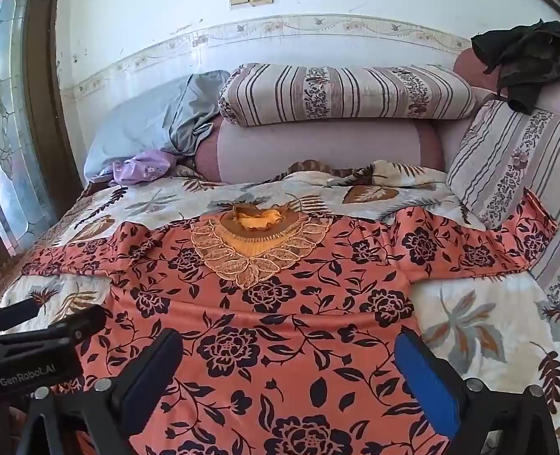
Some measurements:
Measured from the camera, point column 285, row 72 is 643 mm away.
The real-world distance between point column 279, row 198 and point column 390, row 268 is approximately 348 mm.
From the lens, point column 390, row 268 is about 323 mm away.
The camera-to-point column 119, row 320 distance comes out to 274 mm.
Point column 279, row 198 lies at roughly 611 mm from the camera.
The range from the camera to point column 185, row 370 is 215 mm.
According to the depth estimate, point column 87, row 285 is 348 mm from the camera.
